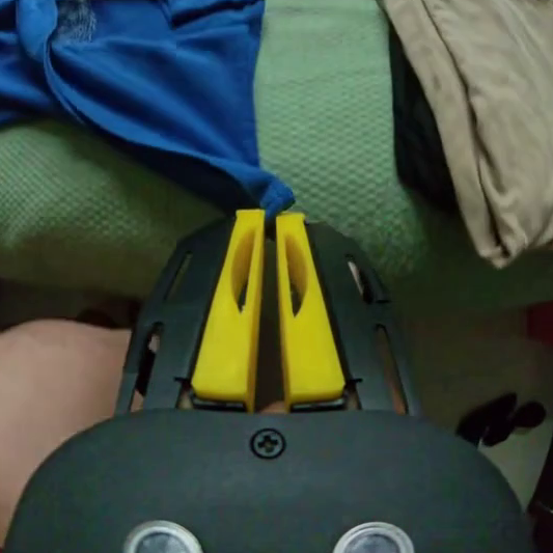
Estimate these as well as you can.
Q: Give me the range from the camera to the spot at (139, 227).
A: Approximately 20.5 cm.
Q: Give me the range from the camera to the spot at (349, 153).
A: About 19.5 cm.
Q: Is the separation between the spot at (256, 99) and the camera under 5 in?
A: no
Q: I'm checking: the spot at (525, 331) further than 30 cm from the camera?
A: yes
